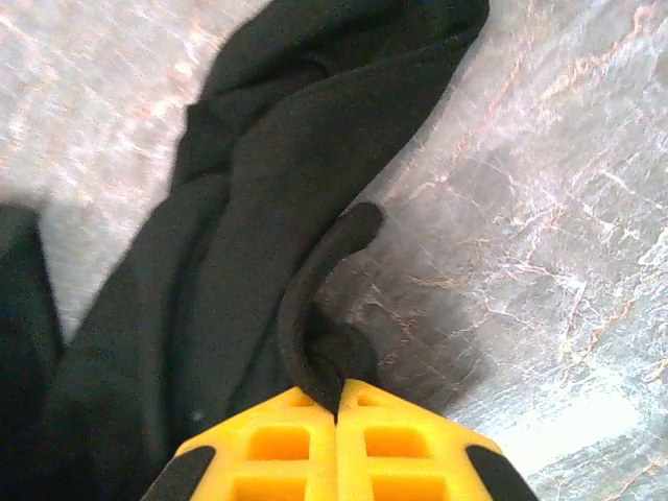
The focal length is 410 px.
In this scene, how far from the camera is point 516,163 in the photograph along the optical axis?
0.555 feet

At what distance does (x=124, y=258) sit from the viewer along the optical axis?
23.3cm

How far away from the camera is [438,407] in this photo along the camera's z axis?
19.7 cm

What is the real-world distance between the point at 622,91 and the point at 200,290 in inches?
7.86

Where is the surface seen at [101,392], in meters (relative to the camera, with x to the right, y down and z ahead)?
(-0.139, 0.086, 0.238)

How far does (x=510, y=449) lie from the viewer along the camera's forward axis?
0.621ft

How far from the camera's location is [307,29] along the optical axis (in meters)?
0.175

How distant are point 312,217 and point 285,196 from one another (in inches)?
0.62

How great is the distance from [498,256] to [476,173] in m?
0.037

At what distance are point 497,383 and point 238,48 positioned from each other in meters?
0.196

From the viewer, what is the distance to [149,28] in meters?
0.213

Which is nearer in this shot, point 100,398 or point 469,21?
point 469,21

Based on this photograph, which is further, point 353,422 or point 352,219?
point 352,219

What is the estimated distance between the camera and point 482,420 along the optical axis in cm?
19.1

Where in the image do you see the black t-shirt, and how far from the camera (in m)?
(241, 230), 0.191 m

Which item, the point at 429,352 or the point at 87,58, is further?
the point at 87,58

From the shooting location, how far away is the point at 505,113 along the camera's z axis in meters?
0.167

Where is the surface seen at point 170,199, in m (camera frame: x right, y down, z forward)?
(-0.086, -0.024, 0.209)
